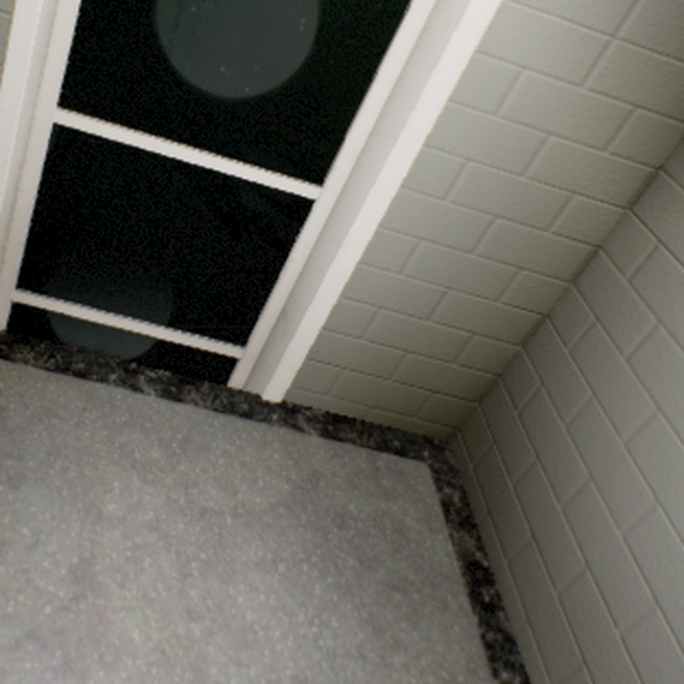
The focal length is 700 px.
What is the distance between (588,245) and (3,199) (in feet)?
6.78

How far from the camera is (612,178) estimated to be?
2.49m

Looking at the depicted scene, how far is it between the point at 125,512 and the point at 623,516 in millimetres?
1509

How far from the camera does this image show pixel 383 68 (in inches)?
88.9

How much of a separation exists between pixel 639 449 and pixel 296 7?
1693 millimetres

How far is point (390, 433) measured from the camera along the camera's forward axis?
3178 mm

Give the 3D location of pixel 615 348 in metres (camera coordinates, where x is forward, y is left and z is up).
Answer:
(2.53, -0.85, 0.01)

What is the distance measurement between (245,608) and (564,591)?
3.31ft

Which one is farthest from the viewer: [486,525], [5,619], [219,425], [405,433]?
[405,433]

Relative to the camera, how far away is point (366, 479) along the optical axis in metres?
2.92

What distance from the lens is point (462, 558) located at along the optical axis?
2.87 meters

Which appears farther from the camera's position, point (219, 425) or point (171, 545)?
point (219, 425)

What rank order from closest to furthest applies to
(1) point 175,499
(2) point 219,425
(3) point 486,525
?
1. (1) point 175,499
2. (2) point 219,425
3. (3) point 486,525

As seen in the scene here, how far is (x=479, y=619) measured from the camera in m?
2.71

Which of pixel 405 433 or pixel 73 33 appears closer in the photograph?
pixel 73 33

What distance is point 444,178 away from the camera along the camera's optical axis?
2.40 m

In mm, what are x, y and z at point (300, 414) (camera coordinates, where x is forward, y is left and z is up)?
(3012, 194, -276)

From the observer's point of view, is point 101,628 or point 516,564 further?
point 516,564

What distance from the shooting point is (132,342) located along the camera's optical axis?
2.95 meters

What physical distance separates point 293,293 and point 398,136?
82 cm

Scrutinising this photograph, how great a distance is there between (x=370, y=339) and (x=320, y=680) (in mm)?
1159

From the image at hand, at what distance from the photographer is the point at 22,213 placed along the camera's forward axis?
2.41 m

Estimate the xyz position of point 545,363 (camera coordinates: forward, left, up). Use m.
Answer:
(2.83, -0.71, -0.05)
